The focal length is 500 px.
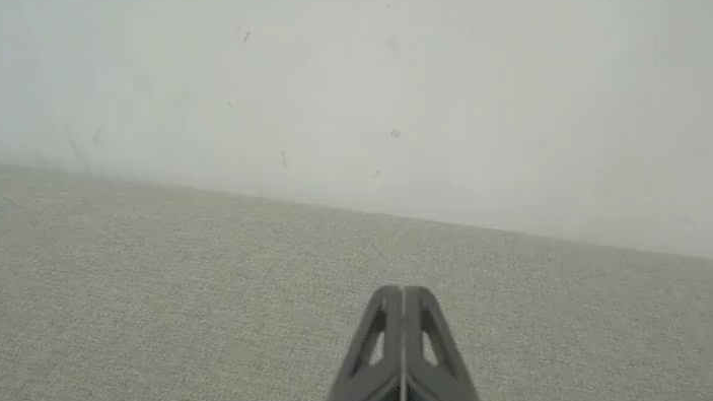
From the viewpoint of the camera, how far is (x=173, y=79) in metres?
0.573

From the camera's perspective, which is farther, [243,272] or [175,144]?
[175,144]

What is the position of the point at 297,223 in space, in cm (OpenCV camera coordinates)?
(-5.1, 2.1, 44.4)

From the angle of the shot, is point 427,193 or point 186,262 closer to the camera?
point 186,262

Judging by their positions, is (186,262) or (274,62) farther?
(274,62)

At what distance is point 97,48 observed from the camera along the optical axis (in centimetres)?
58.1

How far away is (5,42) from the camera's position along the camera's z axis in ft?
1.989

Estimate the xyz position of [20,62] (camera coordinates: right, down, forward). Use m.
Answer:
(-0.373, -0.151, 0.613)

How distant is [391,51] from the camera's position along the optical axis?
498 millimetres

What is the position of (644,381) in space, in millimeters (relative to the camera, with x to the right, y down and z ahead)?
(172, 106, 269)

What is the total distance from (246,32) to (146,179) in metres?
0.235

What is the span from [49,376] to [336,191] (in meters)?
0.359

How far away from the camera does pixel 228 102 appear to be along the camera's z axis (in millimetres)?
568

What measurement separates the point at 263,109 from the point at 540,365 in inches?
15.75

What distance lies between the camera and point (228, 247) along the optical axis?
39.6 cm

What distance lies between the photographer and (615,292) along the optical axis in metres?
0.351

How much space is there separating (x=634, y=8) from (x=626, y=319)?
0.888ft

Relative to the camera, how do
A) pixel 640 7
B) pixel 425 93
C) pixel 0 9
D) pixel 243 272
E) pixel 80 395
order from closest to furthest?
1. pixel 80 395
2. pixel 243 272
3. pixel 640 7
4. pixel 425 93
5. pixel 0 9

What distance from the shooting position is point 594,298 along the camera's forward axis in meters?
0.342

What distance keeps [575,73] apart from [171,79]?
0.412 metres

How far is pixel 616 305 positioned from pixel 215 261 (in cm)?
29.5

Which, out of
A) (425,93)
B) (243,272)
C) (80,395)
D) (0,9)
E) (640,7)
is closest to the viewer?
(80,395)

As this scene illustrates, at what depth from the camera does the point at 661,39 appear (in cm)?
42.9
